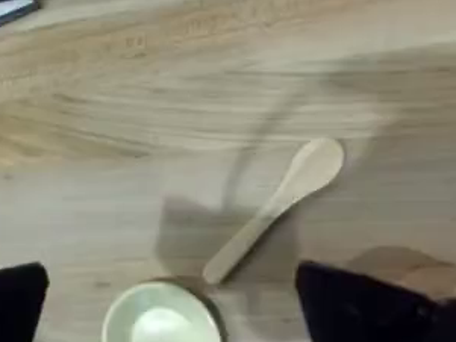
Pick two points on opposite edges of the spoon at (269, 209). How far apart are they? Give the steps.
Real size: about 11.1 cm
Edges: (203, 276), (338, 142)
Apparent size = sqrt((338 - 203)^2 + (276 - 142)^2) = 190 px
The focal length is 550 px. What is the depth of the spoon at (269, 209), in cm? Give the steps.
Depth = focal length * real size / apparent size = 550 * 11.1 / 190 = 32.1 cm
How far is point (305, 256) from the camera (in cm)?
32.2
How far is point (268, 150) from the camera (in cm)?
32.5
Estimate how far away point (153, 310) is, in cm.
35.2
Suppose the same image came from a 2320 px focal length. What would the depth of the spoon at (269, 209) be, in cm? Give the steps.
Depth = focal length * real size / apparent size = 2320 * 11.1 / 190 = 135.5 cm
